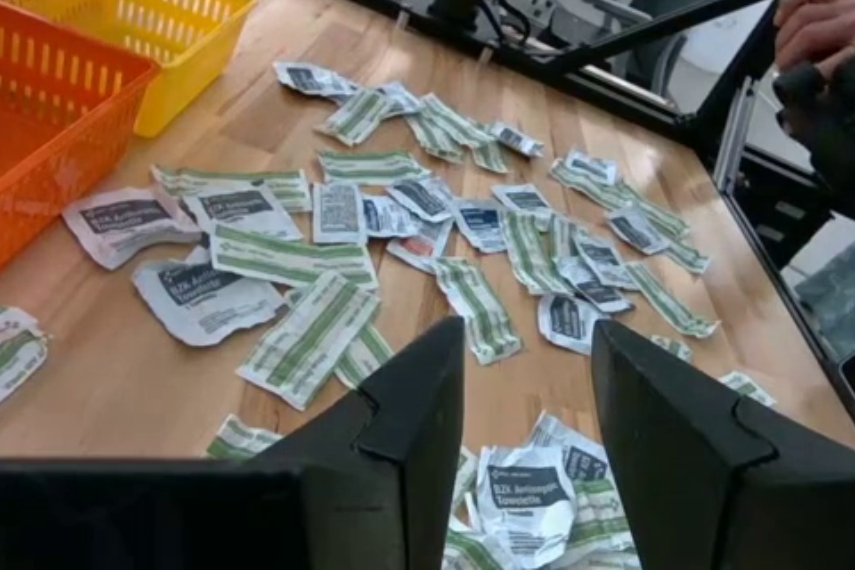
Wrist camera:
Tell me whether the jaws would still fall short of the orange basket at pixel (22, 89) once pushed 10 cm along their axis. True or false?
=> True.
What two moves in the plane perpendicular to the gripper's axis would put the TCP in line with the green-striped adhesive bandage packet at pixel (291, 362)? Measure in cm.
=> It's 9.9 cm left and 8.4 cm down.
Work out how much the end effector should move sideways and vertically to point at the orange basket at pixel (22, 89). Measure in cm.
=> Go 25.9 cm left and 3.4 cm up.
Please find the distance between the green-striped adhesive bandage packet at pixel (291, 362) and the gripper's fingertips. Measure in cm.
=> 19.0 cm from the fingertips.
